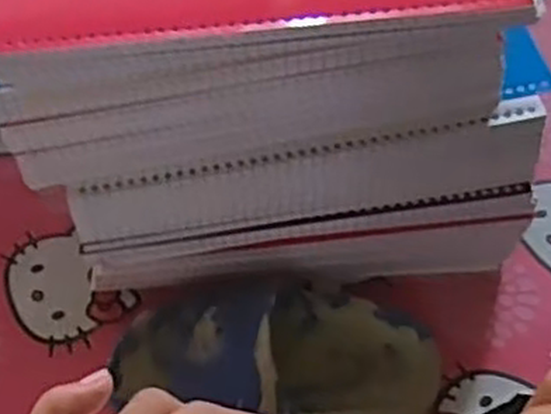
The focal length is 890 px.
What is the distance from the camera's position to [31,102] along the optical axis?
0.42m

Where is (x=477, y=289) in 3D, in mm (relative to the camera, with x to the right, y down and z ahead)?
(120, 49, 538)

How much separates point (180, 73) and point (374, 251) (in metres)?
0.17

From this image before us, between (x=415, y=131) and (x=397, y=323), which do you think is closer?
(x=415, y=131)

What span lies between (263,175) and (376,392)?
0.428 ft

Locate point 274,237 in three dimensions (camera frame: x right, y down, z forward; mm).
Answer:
(0, 17, 501)

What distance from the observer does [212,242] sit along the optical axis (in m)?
0.50

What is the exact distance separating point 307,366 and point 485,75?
18.2 cm

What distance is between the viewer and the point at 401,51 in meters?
0.43

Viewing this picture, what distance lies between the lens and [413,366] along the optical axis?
49.3cm

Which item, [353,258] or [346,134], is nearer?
[346,134]

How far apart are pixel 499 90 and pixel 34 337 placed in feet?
1.00

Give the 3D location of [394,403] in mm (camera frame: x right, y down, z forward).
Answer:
(62, 103, 477)

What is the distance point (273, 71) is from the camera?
1.410 ft

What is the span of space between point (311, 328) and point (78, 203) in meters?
0.15

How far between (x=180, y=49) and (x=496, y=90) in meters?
0.16

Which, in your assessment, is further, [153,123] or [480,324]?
[480,324]

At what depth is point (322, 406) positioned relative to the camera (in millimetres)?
476

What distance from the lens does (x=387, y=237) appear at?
515mm

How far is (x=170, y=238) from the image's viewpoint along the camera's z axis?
0.49m

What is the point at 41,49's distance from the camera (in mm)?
399
